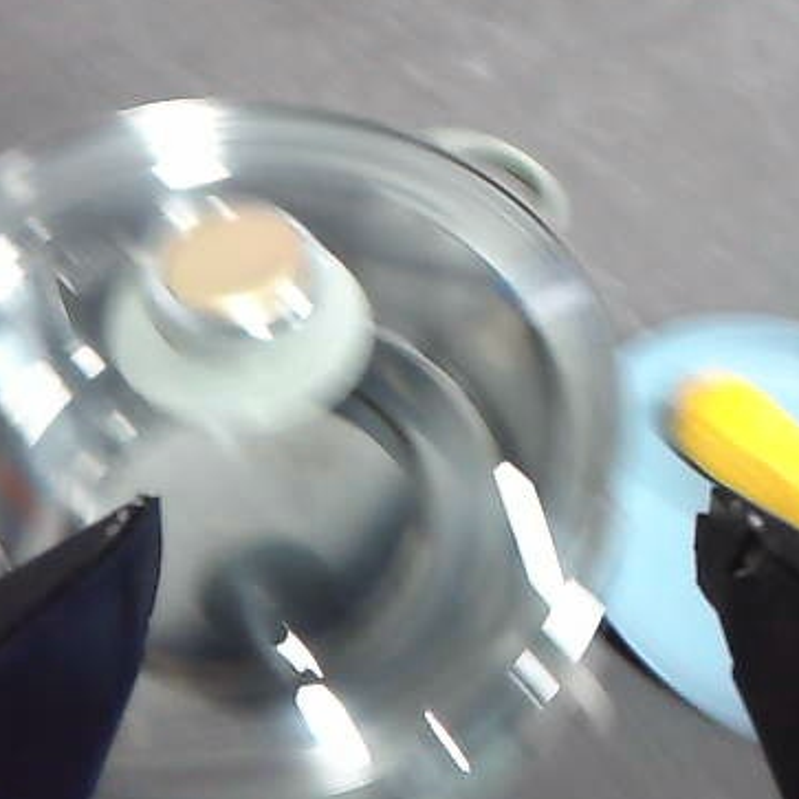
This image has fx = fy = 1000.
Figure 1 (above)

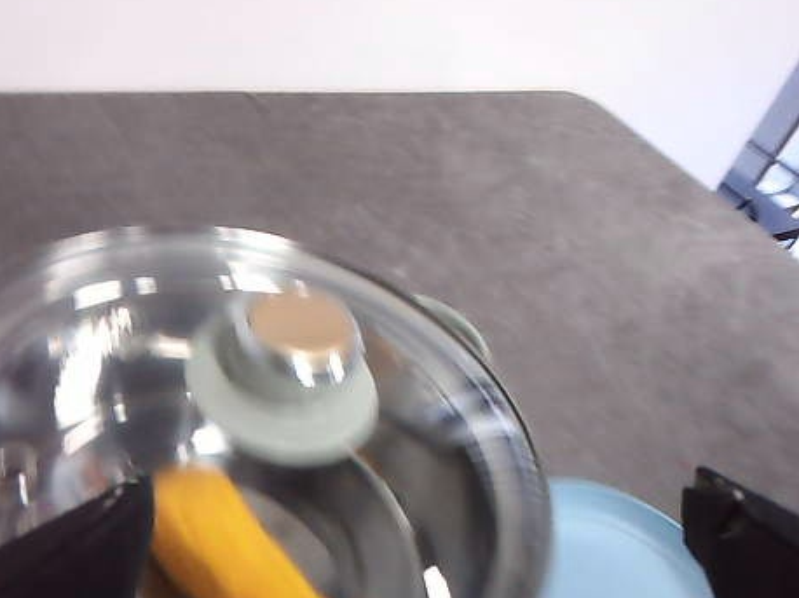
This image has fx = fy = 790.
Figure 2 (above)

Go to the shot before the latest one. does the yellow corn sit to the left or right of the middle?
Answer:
right
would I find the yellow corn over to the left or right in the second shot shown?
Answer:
left
